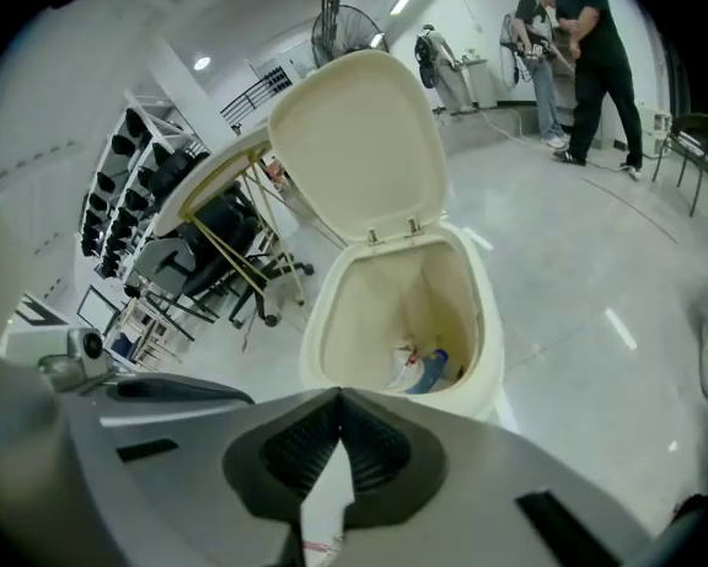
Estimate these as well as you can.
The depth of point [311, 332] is 8.7 inches.
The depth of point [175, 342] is 62.4 inches.
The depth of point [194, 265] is 37.9 inches.
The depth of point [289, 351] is 30.5 inches.
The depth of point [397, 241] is 11.1 inches.
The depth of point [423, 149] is 7.8 inches.
